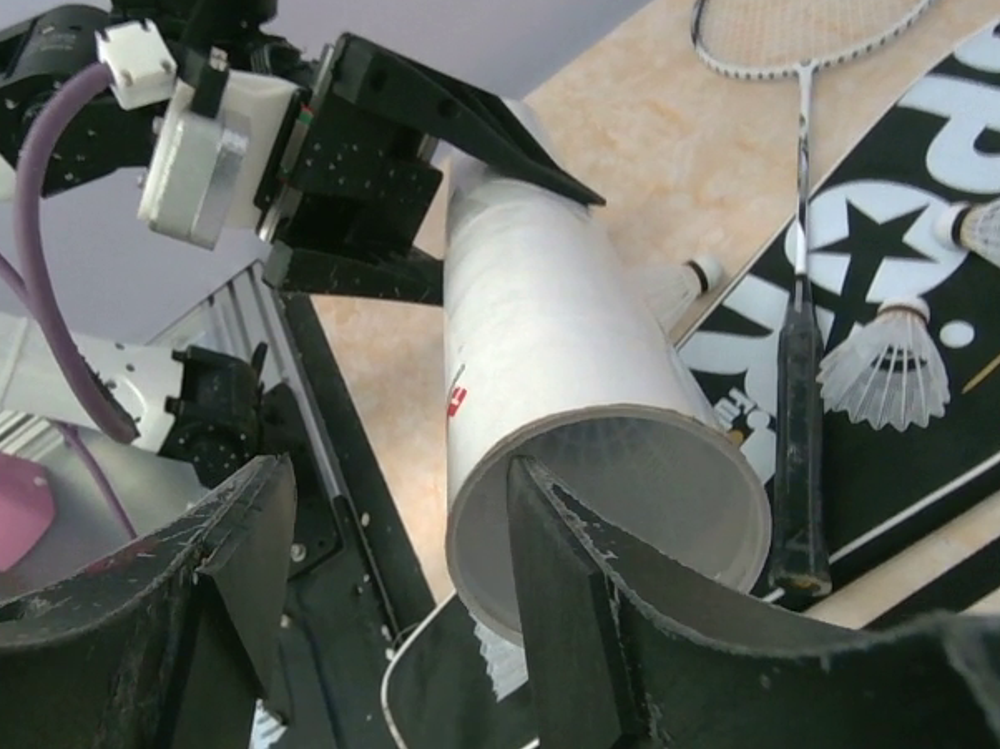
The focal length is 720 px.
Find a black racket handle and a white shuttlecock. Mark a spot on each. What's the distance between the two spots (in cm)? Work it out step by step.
Black racket handle: pixel (798, 512), depth ≈ 38.8 cm
White shuttlecock: pixel (886, 371), depth ≈ 40.2 cm
Difference in the image plane ≈ 9.6 cm
Depth difference = 40.2 - 38.8 = 1.4 cm
Total distance = √(difference in the image plane² + depth difference²) = √(9.6² + 1.4²) = 9.7 cm
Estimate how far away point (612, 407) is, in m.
0.141
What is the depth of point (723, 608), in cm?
7.3
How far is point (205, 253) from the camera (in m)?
0.821
